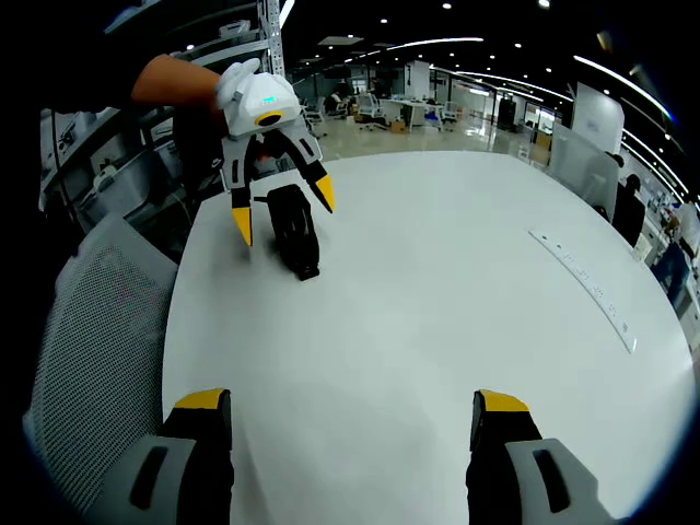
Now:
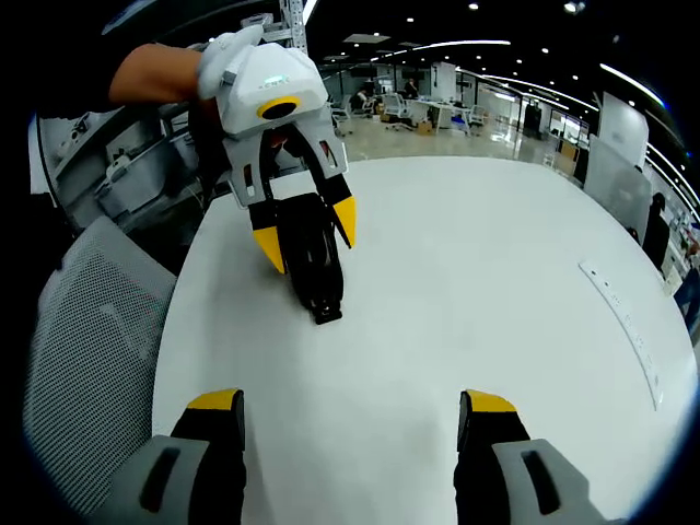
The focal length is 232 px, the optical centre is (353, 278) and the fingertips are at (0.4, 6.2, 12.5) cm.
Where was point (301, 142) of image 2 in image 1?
[285, 141]
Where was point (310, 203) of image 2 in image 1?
[291, 190]
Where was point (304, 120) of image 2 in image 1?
[286, 126]
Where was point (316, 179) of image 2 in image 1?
[299, 165]
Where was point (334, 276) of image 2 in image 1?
[312, 243]
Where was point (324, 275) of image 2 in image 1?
[304, 243]
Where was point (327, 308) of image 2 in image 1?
[308, 267]
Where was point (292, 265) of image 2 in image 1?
[281, 235]
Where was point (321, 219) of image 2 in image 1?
[300, 201]
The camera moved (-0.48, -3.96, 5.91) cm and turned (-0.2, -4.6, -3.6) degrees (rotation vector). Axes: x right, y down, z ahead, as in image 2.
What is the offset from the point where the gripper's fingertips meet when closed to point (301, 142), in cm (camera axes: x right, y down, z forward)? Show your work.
In image 1: (285, 141)
Lens distortion: too large to triangulate
Depth: about 17.1 cm
Right of the camera: about -4.5 cm
Down from the camera: about -11.6 cm
From the fingertips = (right, down, depth) - fingertips = (-4.5, -11.6, 17.1) - (0.4, 6.2, 12.5) = (-4.9, -17.8, 4.6) cm
Between the fingers? no
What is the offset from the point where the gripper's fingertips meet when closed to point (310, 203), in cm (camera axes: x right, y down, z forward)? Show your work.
In image 1: (291, 190)
Lens distortion: too large to triangulate
Depth: about 19.3 cm
Right of the camera: about -3.8 cm
Down from the camera: about -6.5 cm
From the fingertips = (right, down, depth) - fingertips = (-3.8, -6.5, 19.3) - (0.4, 6.2, 12.5) = (-4.2, -12.7, 6.8) cm
Between the fingers? no
